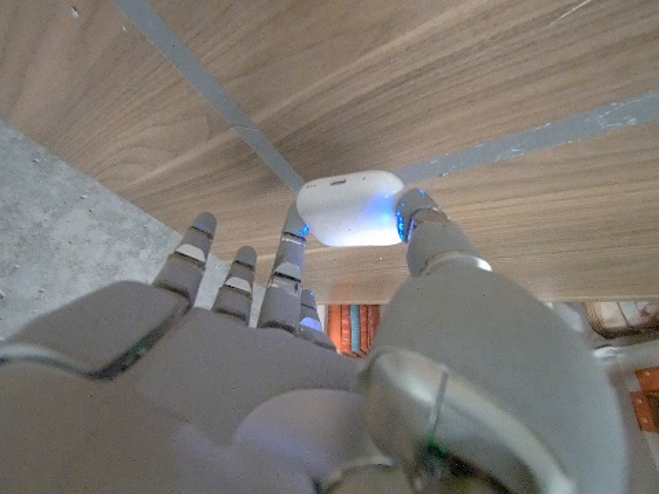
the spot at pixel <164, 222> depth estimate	0.389 m.
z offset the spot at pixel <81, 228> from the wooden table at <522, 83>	0.143 m.
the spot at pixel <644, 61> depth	0.155 m.
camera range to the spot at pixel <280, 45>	0.173 m.
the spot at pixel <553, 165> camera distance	0.212 m.
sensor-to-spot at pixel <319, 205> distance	0.154 m.
